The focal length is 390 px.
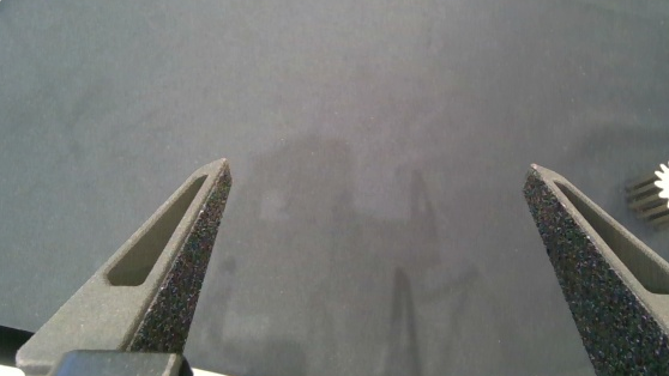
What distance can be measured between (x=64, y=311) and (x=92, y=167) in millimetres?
181

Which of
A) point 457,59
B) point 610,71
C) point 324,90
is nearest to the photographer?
point 324,90

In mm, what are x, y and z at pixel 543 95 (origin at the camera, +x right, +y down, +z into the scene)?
(164, -73, 298)

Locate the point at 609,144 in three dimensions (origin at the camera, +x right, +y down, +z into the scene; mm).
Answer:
(212, -34, 291)

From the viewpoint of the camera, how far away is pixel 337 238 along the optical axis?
234mm

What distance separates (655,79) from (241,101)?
0.35 meters

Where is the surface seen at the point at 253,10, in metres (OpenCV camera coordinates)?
(-0.058, -0.129, 0.281)

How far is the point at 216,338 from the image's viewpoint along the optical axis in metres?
0.20

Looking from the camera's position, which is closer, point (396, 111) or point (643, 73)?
point (396, 111)

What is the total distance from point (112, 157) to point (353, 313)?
166 millimetres

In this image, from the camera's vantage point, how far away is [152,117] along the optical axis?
241 millimetres

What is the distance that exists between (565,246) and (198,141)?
8.09 inches

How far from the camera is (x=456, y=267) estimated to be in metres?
0.24

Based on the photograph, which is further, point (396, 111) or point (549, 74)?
point (549, 74)

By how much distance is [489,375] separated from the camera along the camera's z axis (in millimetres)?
219

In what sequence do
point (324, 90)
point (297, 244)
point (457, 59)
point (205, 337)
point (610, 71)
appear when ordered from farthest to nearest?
1. point (610, 71)
2. point (457, 59)
3. point (324, 90)
4. point (297, 244)
5. point (205, 337)

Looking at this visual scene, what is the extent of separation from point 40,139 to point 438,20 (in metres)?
0.28

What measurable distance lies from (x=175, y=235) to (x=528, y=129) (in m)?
0.27

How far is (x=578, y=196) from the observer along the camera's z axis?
10.3 centimetres

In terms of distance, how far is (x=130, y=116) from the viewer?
23.9 cm

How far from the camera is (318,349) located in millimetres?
211

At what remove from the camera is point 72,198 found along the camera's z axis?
21.7cm

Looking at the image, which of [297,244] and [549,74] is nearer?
[297,244]
